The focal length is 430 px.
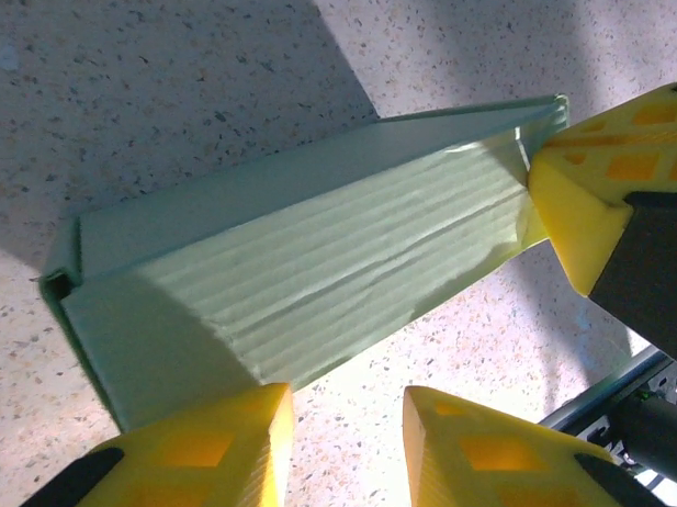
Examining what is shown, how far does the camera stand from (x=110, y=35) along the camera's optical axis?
15.6cm

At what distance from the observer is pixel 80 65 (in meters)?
0.153

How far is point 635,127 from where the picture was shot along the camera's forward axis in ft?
0.369

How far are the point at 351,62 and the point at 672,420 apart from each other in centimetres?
39.7

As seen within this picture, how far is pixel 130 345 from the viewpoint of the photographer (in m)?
0.079

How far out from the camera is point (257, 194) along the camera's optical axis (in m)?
0.111

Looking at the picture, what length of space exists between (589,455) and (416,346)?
197mm

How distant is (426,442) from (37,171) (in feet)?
0.521

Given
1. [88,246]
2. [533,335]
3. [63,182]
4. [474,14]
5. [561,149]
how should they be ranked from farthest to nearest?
[533,335], [474,14], [63,182], [561,149], [88,246]

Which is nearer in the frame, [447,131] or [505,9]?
[447,131]

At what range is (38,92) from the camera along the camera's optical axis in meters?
0.148

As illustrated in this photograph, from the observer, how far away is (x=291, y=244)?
3.59 inches

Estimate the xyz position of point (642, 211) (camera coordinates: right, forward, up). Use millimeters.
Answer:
(66, 91, 9)

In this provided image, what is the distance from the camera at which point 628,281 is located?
10.5 cm

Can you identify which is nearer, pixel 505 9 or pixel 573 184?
pixel 573 184

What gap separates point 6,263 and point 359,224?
134 mm

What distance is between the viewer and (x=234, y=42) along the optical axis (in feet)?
0.585

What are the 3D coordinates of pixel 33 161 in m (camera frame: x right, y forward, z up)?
(-0.108, 0.150, 0.032)

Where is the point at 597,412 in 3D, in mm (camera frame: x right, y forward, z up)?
(229, 374, -140)

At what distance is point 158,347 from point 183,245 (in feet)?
0.066

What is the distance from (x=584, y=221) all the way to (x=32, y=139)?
0.178 meters

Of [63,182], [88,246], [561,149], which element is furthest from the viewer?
[63,182]

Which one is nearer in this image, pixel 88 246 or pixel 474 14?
pixel 88 246
